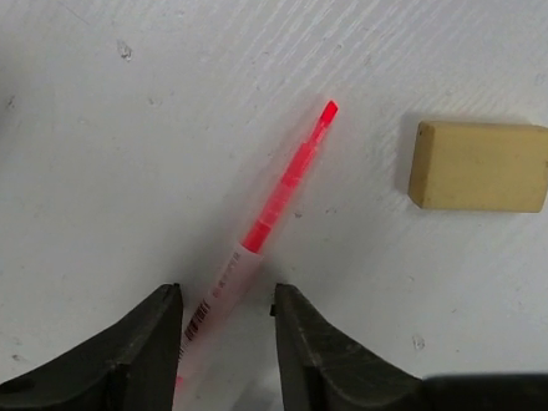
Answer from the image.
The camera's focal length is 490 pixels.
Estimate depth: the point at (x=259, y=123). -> 13.3 cm, roughly.
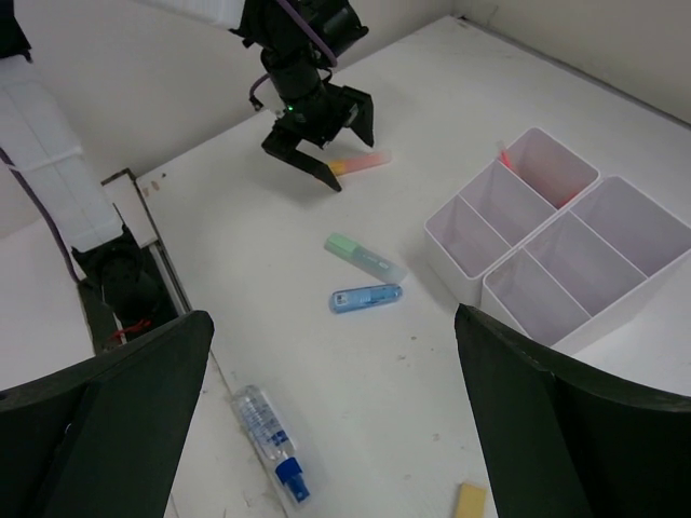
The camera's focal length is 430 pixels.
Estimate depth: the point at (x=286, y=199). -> 64.3 cm, roughly.
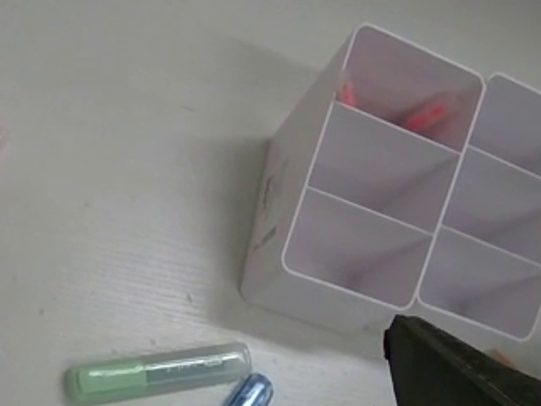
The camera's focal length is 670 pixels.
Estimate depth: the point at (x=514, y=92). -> 45.7 cm, roughly.
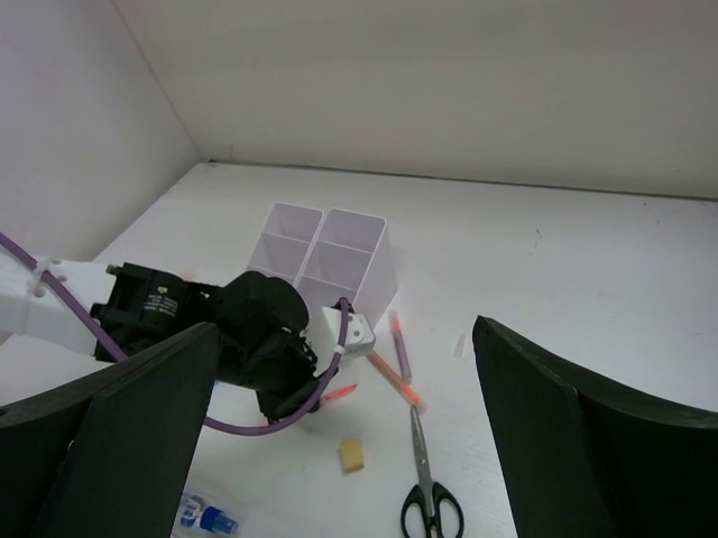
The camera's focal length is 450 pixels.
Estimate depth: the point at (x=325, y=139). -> 93.3 cm, roughly.
